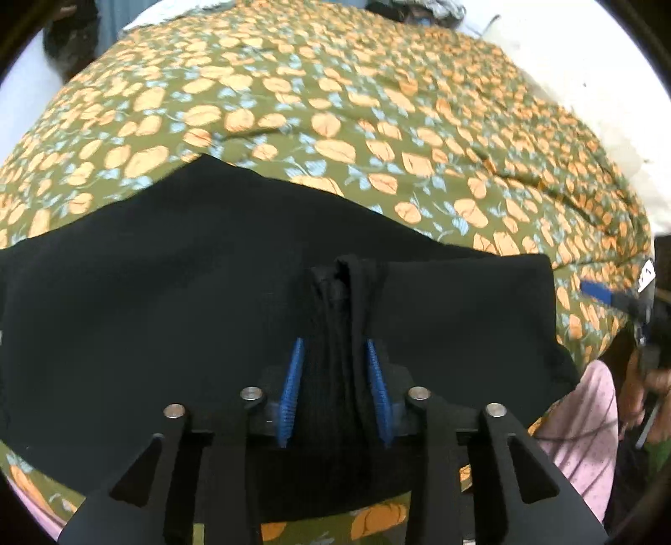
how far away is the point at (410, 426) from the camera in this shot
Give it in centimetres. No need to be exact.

The point at (410, 426) sits 7 cm from the camera.

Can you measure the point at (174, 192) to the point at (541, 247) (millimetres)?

A straight line from the point at (174, 192) to the point at (541, 247) would be 437 mm long.

